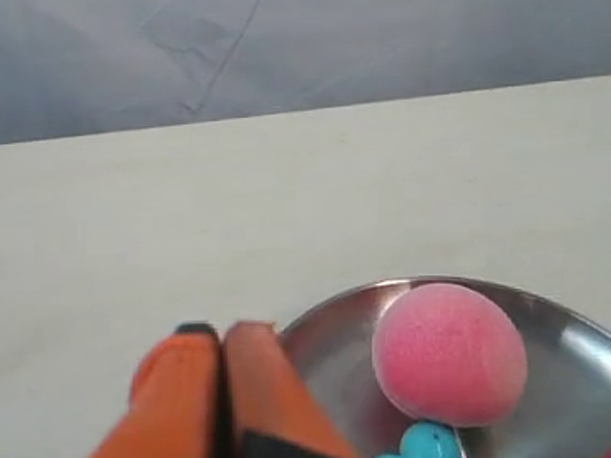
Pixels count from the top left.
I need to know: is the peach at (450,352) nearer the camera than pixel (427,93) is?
Yes.
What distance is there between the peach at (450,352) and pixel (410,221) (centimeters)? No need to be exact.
Approx. 19 cm.
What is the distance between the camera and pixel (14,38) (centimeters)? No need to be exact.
Approx. 75 cm.
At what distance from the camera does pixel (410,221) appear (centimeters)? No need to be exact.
Approx. 62 cm.
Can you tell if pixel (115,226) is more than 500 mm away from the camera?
Yes.
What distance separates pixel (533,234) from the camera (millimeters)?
Approx. 620 mm.
